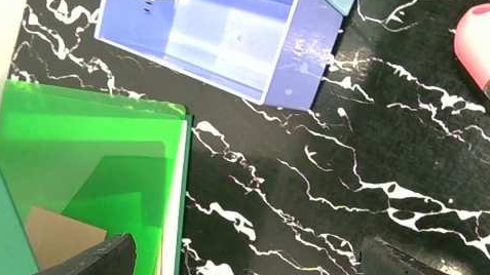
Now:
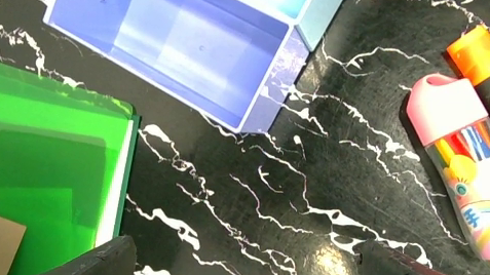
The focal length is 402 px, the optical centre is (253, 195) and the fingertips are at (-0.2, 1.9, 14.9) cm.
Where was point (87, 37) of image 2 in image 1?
[137, 48]
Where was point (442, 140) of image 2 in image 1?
out of view
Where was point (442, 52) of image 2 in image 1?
out of view
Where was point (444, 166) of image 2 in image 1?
out of view
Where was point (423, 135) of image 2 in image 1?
[478, 76]
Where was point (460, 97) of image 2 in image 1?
out of view
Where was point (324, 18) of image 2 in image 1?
out of view
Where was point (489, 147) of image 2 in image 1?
out of view
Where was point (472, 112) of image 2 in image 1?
out of view
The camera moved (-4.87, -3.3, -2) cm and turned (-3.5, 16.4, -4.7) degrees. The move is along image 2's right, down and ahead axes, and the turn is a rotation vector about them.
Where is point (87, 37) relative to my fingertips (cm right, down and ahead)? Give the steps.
In image 1: (137, 48)
Lens distortion: small
Without the rotation = (137, 48) rotated by (3.5, -16.4, 4.7) degrees = (8, -19)
Shift in x = 8 − 87 = -79 px
Pixels from centre = 8 − 253 = -245 px
Depth = (focal length × move right − pixels from centre × move ahead) ÷ shift = (402 × (-4.87) − (-245) × (-2)) ÷ (-79) = (-1957.74 − 490) ÷ (-79) = -2447.74 ÷ (-79) = 31.0 cm
Right of the camera ≈ -12.9 cm
Down from the camera ≈ -12.4 cm
From the fingertips = (right, down, depth) − fingertips = (-12.9, -12.4, 31.0) − (-0.2, 1.9, 14.9) = (-12.7, -14.3, 16.1) cm
Between the fingers? no
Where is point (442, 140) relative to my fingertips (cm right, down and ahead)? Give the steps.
In image 1: out of view, so can't triangulate
Depth ≈ 25.4 cm
Right of the camera = (x − centre x) × depth ÷ focal length = (442 − 253) × 25.4 ÷ 402 = 11.9 cm
Down from the camera = (y − centre y) × depth ÷ focal length = (140 − 195) × 25.4 ÷ 402 = -3.5 cm
From the fingertips = (right, down, depth) − fingertips = (11.9, -3.5, 25.4) − (-0.2, 1.9, 14.9) = (12.1, -5.4, 10.5) cm
Between the fingers? no
